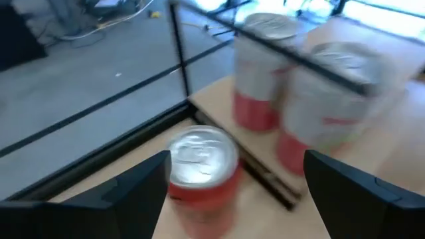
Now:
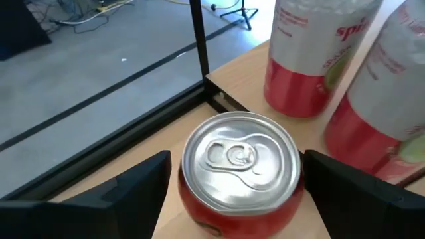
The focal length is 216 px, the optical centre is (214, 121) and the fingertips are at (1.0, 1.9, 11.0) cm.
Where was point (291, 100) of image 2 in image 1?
[251, 118]
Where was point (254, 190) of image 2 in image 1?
[206, 174]
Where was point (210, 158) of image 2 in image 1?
[179, 155]
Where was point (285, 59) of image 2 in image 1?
[243, 88]
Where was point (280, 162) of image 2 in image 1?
[223, 158]
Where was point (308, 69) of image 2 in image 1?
[258, 96]
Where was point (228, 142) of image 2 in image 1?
[192, 145]
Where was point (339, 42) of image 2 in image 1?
[274, 78]
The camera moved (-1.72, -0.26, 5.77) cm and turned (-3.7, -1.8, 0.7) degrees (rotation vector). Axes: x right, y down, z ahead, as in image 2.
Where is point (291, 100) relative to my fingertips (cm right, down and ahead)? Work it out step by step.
Same point in image 1: (251, 118)
Lens distortion: small
Corrected for the turn = (251, 118) rotated by (3.7, 1.8, -0.7) degrees = (258, 103)
Parallax in x = 258 - 291 = -33 px
Pixels from centre = 258 - 214 = 44 px
Depth = (focal length * move right - pixels from centre * move ahead) / parallax = (216 * (-1.72) - 44 * 5.77) / (-33) = (-371.52 - 253.88) / (-33) = -625.4 / (-33) = 19.0 cm
Right of the camera = (x - centre x) * depth / focal length = (291 - 214) * 19.0 / 216 = 6.8 cm
Down from the camera = (y - centre y) * depth / focal length = (100 - 121) * 19.0 / 216 = -1.8 cm
Offset = (right, down, depth) - fingertips = (6.8, -1.8, 19.0) - (1.0, 1.9, 11.0) = (5.8, -3.7, 8.0) cm
Between the fingers? no
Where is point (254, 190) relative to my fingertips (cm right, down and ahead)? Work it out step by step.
Same point in image 1: (206, 174)
Lens distortion: small
Corrected for the turn = (206, 174) rotated by (3.7, 1.8, -0.7) degrees = (213, 159)
Parallax in x = 213 - 254 = -41 px
Pixels from centre = 213 - 214 = -1 px
Depth = (focal length * move right - pixels from centre * move ahead) / parallax = (216 * (-1.72) - (-1) * 5.77) / (-41) = (-371.52 - (-5.77)) / (-41) = -365.75 / (-41) = 8.9 cm
Right of the camera = (x - centre x) * depth / focal length = (254 - 214) * 8.9 / 216 = 1.6 cm
Down from the camera = (y - centre y) * depth / focal length = (190 - 121) * 8.9 / 216 = 2.8 cm
Offset = (right, down, depth) - fingertips = (1.6, 2.8, 8.9) - (1.0, 1.9, 11.0) = (0.6, 0.9, -2.1) cm
Between the fingers? yes
